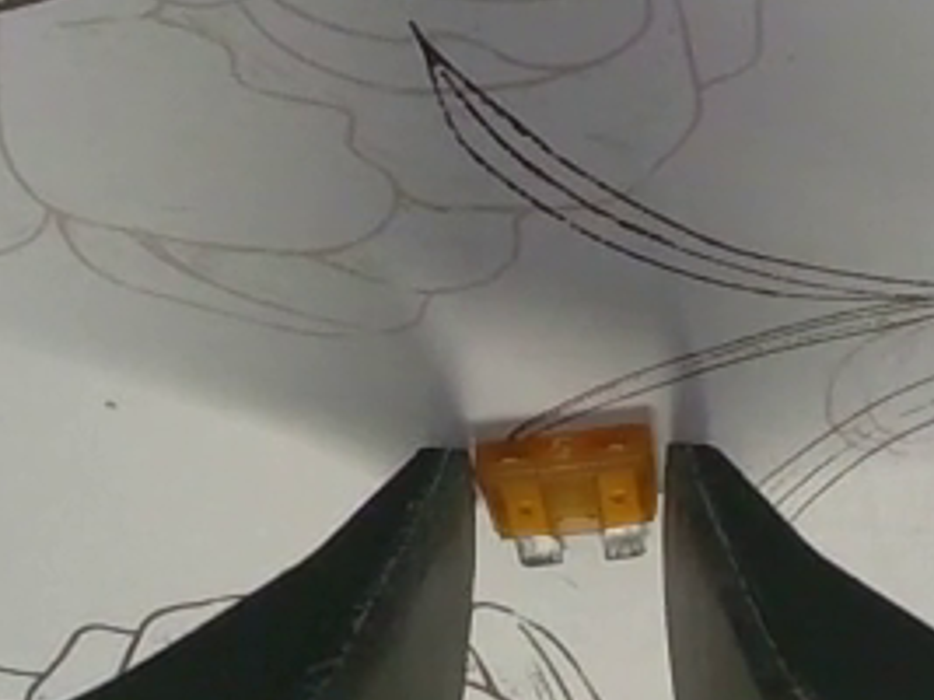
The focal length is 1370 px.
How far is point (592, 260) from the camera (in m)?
0.14
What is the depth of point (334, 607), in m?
0.10
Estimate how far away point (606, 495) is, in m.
0.15
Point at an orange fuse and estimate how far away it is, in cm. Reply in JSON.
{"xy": [554, 488], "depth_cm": 15.0}
